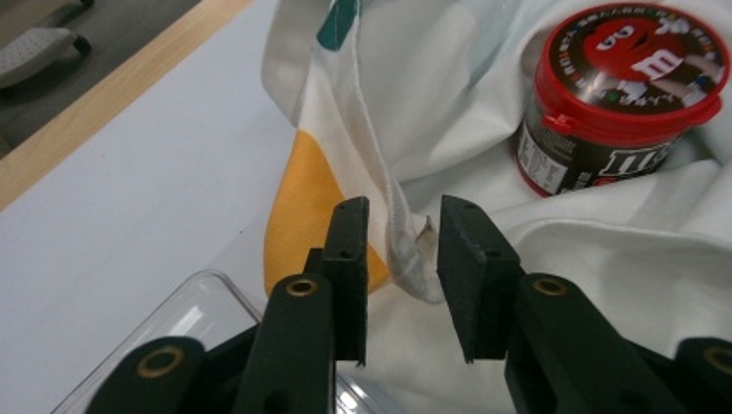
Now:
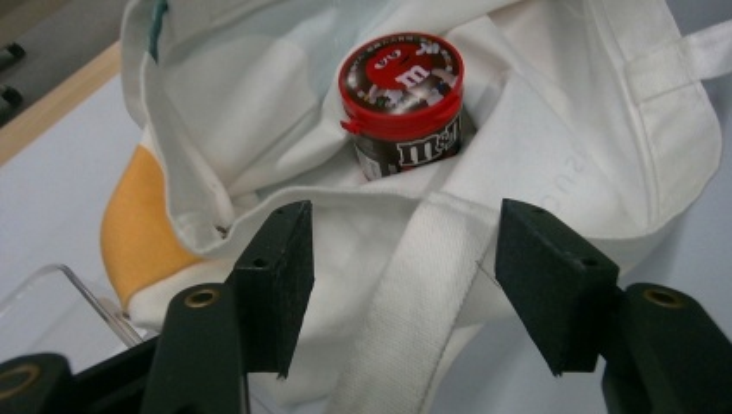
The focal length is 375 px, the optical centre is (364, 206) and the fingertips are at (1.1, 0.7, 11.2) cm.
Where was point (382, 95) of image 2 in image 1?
[615, 87]
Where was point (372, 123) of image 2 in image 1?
[591, 122]
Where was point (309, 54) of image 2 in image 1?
[479, 22]
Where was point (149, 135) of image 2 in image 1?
[318, 120]
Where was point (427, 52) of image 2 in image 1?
[672, 31]
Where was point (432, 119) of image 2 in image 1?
[681, 124]
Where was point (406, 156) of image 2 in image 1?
[615, 165]
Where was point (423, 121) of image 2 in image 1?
[668, 126]
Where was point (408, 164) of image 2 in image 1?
[610, 174]
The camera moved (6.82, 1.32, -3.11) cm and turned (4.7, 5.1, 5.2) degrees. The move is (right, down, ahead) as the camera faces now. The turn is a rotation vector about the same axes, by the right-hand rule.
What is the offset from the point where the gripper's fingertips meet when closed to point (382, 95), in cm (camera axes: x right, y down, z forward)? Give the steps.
In image 1: (615, 87)
Lens distortion: small
Without the rotation = (615, 87) rotated by (-4.7, -5.1, -5.2) degrees = (555, 106)
Shift in x = 555 - 382 = 173 px
Pixels from centre = 555 - 364 = 191 px
Depth = (focal length * move right - pixels from centre * move ahead) / shift = (375 * 6.82 - 191 * (-3.11)) / 173 = (2557.5 - (-594.01)) / 173 = 3151.51 / 173 = 18.2 cm
Right of the camera = (x - centre x) * depth / focal length = (382 - 364) * 18.2 / 375 = 0.9 cm
Down from the camera = (y - centre y) * depth / focal length = (95 - 206) * 18.2 / 375 = -5.4 cm
Offset = (right, down, depth) - fingertips = (0.9, -5.4, 18.2) - (1.1, 0.7, 11.2) = (-0.2, -6.1, 7.0) cm
Would the fingertips close on that exact spot? no
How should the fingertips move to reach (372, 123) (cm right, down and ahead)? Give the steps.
In image 1: (591, 122)
Lens distortion: small
Without the rotation = (591, 122) rotated by (-4.7, -5.1, -5.2) degrees = (538, 139)
Shift in x = 538 - 372 = 166 px
Pixels from centre = 538 - 364 = 174 px
Depth = (focal length * move right - pixels from centre * move ahead) / shift = (375 * 6.82 - 174 * (-3.11)) / 166 = (2557.5 - (-541.14)) / 166 = 3098.64 / 166 = 18.7 cm
Right of the camera = (x - centre x) * depth / focal length = (372 - 364) * 18.7 / 375 = 0.4 cm
Down from the camera = (y - centre y) * depth / focal length = (123 - 206) * 18.7 / 375 = -4.1 cm
Offset = (right, down, depth) - fingertips = (0.4, -4.1, 18.7) - (1.1, 0.7, 11.2) = (-0.7, -4.8, 7.5) cm
Would the fingertips close on that exact spot? no
